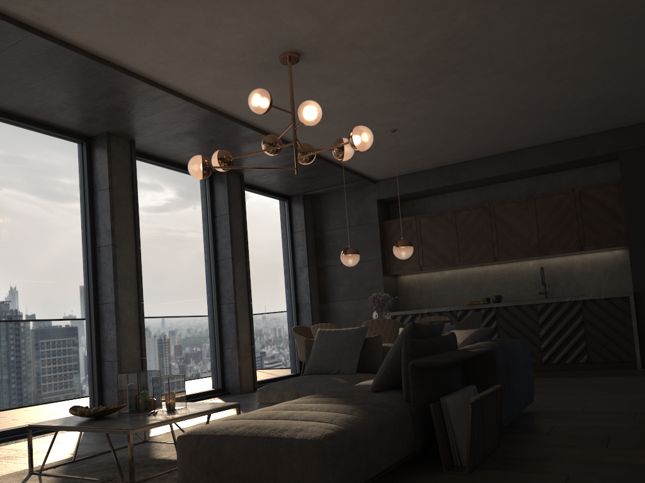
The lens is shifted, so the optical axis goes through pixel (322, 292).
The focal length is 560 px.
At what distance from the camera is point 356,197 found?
9.00 meters

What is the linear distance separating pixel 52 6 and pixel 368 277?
597 cm

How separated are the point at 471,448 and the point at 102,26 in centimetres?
376

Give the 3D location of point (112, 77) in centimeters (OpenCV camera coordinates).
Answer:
(-176, -181, 466)

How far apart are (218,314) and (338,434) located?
209 inches

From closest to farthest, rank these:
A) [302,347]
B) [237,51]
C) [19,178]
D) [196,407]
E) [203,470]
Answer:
[203,470] → [196,407] → [237,51] → [19,178] → [302,347]

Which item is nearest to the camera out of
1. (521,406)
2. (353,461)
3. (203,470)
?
(353,461)

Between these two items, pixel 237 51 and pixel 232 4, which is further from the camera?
pixel 237 51

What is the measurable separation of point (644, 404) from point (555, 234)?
145 inches

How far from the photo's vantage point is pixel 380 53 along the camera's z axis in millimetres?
4694

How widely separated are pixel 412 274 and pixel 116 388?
5.03 m

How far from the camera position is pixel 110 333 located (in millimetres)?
5739

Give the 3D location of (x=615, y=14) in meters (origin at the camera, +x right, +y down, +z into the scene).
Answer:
(2.28, -2.17, 4.34)

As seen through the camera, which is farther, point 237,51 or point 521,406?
point 237,51

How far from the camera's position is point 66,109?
5.23 meters

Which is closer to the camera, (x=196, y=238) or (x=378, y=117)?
(x=378, y=117)

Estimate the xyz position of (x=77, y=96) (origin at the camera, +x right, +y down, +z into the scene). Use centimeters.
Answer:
(-219, -175, 497)

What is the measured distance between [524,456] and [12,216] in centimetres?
481

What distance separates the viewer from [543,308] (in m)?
7.43

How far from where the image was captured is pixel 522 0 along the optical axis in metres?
4.05

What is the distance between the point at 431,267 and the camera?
334 inches

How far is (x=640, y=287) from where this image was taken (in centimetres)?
692

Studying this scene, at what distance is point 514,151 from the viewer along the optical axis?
25.4 feet
